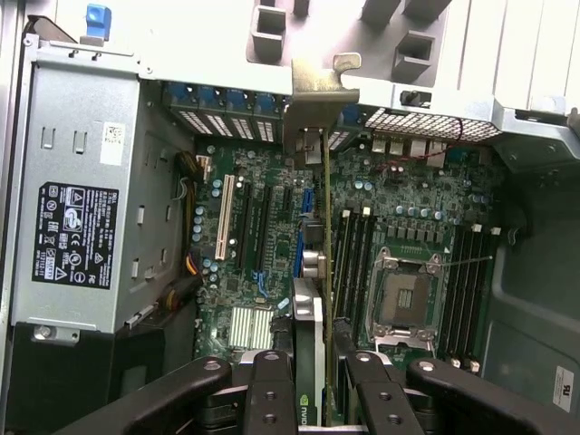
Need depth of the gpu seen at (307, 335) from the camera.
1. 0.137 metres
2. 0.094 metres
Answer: 1.
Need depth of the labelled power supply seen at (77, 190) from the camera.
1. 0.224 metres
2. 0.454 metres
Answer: 1.
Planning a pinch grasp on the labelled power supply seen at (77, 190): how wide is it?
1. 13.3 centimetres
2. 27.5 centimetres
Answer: 1.
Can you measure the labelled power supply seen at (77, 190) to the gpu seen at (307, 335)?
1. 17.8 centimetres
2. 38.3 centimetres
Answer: 1.
